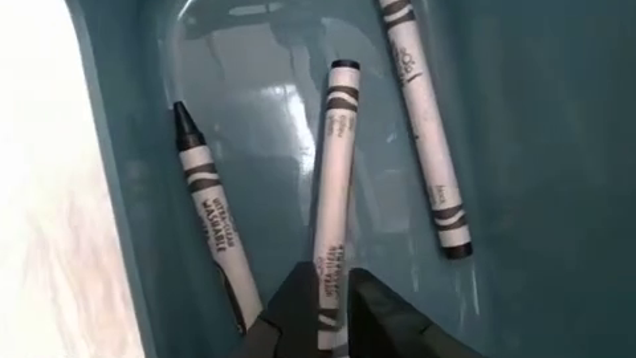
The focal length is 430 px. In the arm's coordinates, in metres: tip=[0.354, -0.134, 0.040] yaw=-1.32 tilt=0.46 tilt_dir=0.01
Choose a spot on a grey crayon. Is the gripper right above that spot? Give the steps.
Grey crayon: at (330, 206)
Spot straight below the gripper: (324, 281)
Error right in the picture ≈ 0.000 m
Error up in the picture ≈ 0.021 m
Picture right, in the arm's axes = (cos(yaw), sin(yaw)) = (cos(-1.32), sin(-1.32)) = (0.248, -0.969)
Picture up, in the arm's axes = (-sin(yaw), cos(yaw)) = (0.969, 0.248)
Move = error right × picture right + error up × picture up = 0.000 × (0.248, -0.969) + 0.021 × (0.969, 0.248) = (0.020, 0.005) m
Goal = tip + move = (0.354, -0.134) + (0.020, 0.005) = (0.374, -0.129) m
Distance to move = √(0.020² + 0.005²) = 0.021 m
Lined up (within 0.02 m)? 0.021 ≥ 0.02, so no
